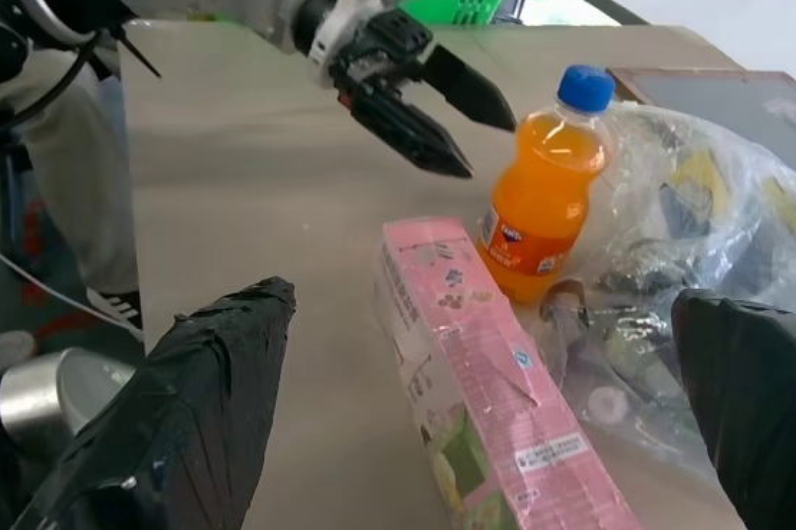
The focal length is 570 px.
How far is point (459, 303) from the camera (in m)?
0.283
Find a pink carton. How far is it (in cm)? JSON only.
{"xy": [509, 453], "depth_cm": 23.3}
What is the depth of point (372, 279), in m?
0.362
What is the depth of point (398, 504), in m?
0.264
